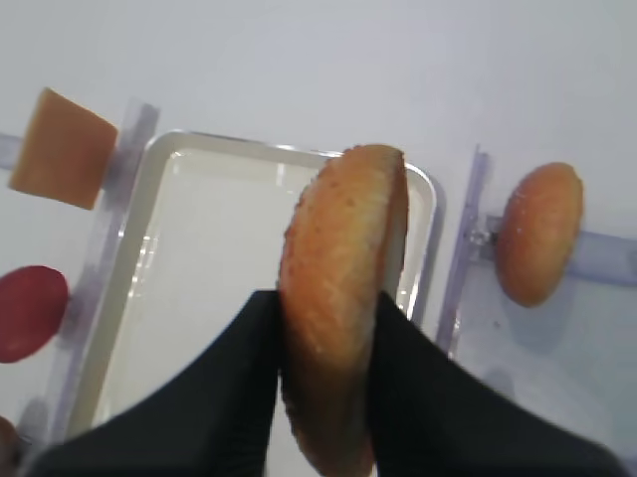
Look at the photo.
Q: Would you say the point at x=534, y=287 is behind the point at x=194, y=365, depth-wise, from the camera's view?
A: yes
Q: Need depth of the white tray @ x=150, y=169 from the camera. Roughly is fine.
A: 430 millimeters
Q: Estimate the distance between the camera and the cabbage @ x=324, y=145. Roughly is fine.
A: no cabbage in this image
